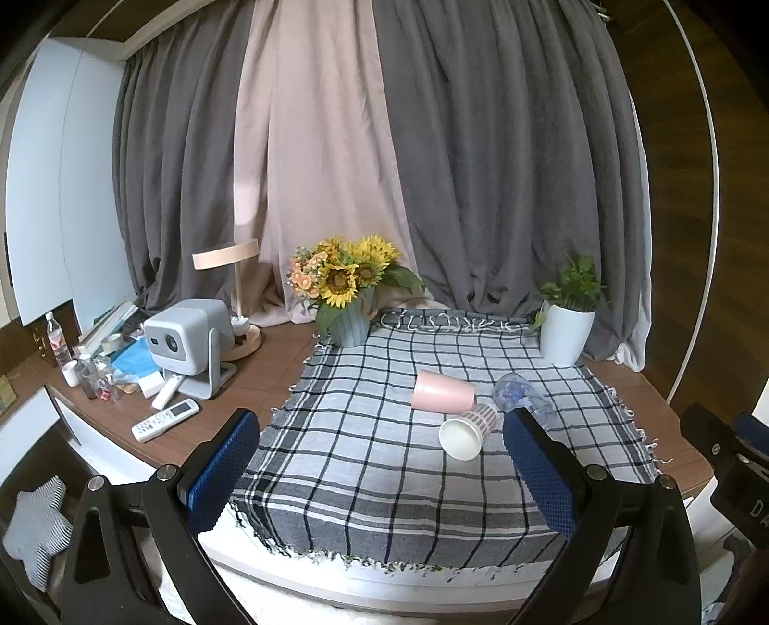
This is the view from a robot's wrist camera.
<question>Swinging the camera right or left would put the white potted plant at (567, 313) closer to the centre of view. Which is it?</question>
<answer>right</answer>
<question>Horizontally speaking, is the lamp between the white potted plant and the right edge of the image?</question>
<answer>no</answer>
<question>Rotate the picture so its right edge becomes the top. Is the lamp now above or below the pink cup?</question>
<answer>below</answer>
